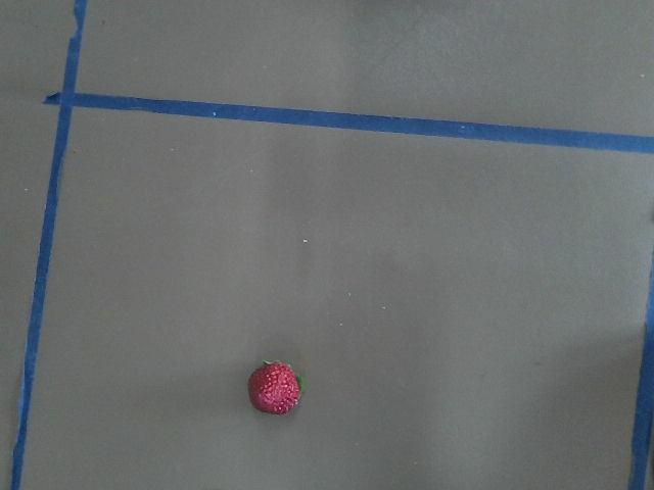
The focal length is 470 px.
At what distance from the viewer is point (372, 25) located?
0.308 m

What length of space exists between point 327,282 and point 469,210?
10.0 centimetres

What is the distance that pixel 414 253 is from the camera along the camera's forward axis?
299 millimetres

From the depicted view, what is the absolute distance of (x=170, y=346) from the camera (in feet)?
1.057

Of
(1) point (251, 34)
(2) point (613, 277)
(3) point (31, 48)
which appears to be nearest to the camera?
(2) point (613, 277)

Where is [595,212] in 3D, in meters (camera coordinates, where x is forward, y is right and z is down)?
(0.284, 0.160, -0.018)

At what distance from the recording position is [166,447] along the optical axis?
32.0cm

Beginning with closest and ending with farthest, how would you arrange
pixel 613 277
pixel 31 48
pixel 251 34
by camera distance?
pixel 613 277
pixel 251 34
pixel 31 48

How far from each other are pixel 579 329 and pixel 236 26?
0.295m

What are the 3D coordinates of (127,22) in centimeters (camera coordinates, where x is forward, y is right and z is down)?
(33.6, -14.3, -15.7)

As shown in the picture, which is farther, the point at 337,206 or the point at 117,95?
the point at 117,95

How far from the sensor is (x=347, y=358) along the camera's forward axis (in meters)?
0.304

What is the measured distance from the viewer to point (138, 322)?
32.6cm

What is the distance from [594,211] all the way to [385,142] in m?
0.133

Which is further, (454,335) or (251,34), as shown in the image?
(251,34)

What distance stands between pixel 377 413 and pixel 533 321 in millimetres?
112

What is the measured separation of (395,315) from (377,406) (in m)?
0.059

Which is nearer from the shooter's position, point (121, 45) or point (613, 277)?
point (613, 277)

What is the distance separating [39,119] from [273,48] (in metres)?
0.180

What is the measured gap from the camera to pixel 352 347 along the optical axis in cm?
30.3

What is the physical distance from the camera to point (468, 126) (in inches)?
11.67

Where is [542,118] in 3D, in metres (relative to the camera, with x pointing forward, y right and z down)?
(0.290, 0.131, -0.077)

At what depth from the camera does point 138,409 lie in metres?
0.324
